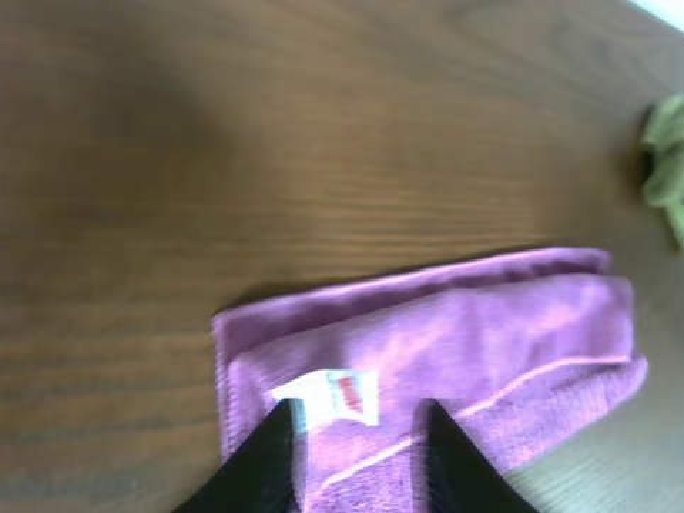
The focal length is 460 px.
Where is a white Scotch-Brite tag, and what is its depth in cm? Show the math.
Pixel: (334, 391)
Opposite edges: (322, 369), (327, 422)
Apparent size = sqrt((327 - 322)^2 + (422 - 369)^2) = 53 px
True size: about 2.0 cm
Depth = focal length * true size / apparent size = 460 * 2.0 / 53 = 17.4 cm
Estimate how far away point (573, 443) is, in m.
0.32
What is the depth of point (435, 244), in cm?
27.2
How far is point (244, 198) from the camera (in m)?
0.21
